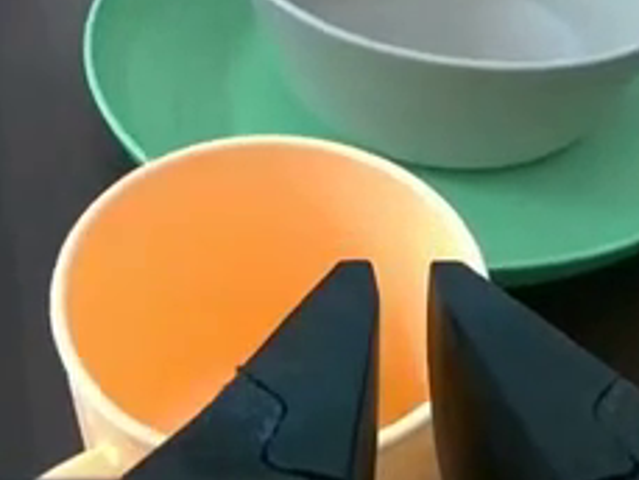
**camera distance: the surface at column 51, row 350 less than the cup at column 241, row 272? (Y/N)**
N

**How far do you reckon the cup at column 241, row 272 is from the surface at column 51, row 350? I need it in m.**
0.089

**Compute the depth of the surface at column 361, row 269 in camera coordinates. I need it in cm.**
10.6

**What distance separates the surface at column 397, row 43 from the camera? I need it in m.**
0.392

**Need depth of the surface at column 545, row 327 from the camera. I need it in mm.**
87

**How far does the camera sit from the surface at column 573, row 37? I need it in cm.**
37.8

